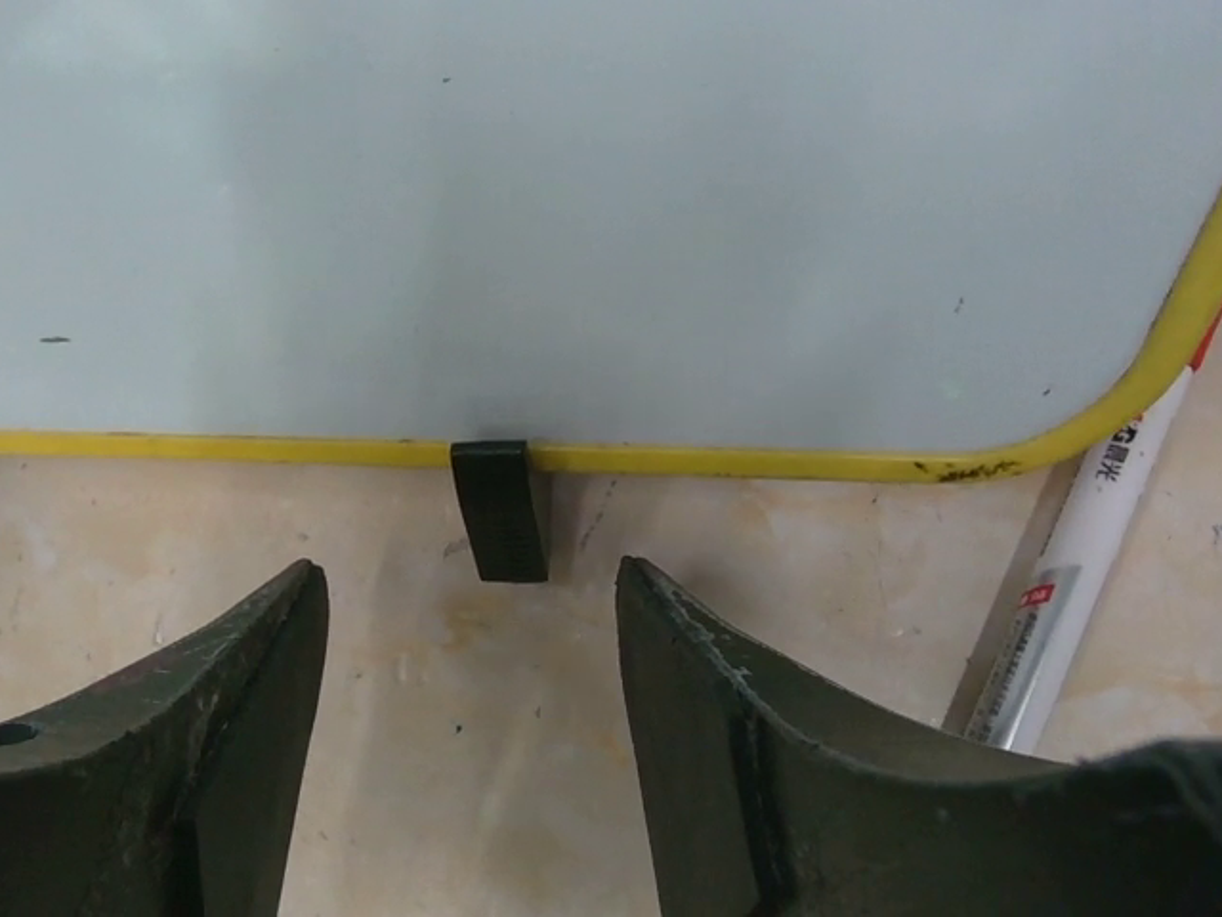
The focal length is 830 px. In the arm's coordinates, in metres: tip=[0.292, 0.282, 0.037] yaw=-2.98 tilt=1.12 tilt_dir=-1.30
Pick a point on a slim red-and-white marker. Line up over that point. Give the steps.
Slim red-and-white marker: at (1089, 554)
Going straight down, the gripper lands at: (483, 582)
Gap right in the image: about 0.105 m
Gap up in the image: about 0.003 m
Image right, in the arm's axes = (cos(yaw), sin(yaw)) = (cos(-2.98), sin(-2.98)) = (-0.987, -0.161)
Image up, in the arm's axes = (-sin(yaw), cos(yaw)) = (0.161, -0.987)
Move = gap right * image right + gap up * image up = 0.105 * (-0.987, -0.161) + 0.003 * (0.161, -0.987) = (-0.103, -0.020) m
Goal = tip + move = (0.292, 0.282) + (-0.103, -0.020) = (0.189, 0.262) m
Length of the move = sqrt((-0.103)^2 + (-0.020)^2) = 0.105 m
Lined up already (within 0.02 m)? 0.105 >= 0.02, so no
